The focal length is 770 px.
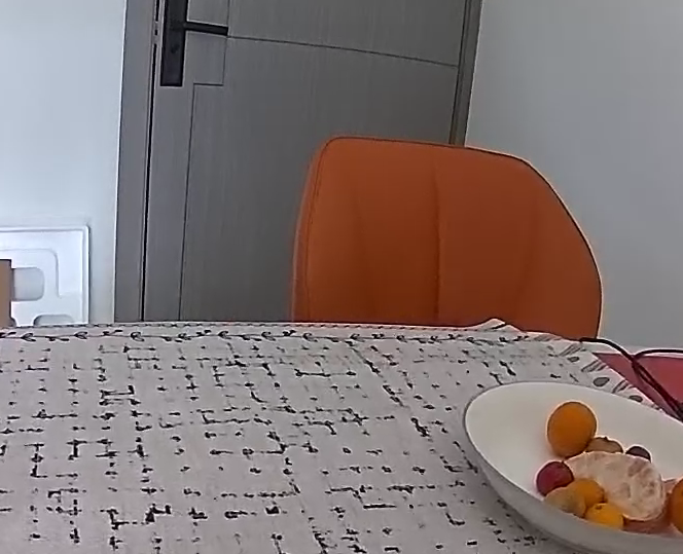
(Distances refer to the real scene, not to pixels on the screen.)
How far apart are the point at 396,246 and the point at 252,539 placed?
659mm

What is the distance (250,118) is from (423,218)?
91.9 centimetres

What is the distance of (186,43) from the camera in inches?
68.83

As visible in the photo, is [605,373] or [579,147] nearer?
[605,373]

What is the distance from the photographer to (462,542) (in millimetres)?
416

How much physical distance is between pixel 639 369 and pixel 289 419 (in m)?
0.407

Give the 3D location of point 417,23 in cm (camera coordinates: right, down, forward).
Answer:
(20.9, -66.6, 191.9)

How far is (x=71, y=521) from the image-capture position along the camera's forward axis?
1.220 feet

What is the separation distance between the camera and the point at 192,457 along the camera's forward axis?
1.485ft

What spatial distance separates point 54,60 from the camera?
166.8cm

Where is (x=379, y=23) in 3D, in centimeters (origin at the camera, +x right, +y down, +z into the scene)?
(10.9, -65.4, 189.0)

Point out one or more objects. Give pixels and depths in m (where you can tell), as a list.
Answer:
- orange chair (446, 237): 1.072 m
- white bowl (512, 453)
- patterned tablecloth (172, 485): 0.418 m

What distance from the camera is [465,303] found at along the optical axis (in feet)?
3.534

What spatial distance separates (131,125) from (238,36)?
1.102 feet

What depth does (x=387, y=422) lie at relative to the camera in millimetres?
539

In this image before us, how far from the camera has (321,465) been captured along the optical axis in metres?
0.473

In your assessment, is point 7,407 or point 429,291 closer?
point 7,407

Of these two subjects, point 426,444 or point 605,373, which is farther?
point 605,373
